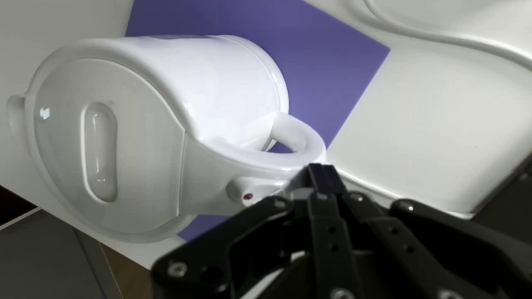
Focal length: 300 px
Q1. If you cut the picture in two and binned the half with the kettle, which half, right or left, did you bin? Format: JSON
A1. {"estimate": "left"}

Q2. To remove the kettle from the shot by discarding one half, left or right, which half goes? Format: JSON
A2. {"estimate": "left"}

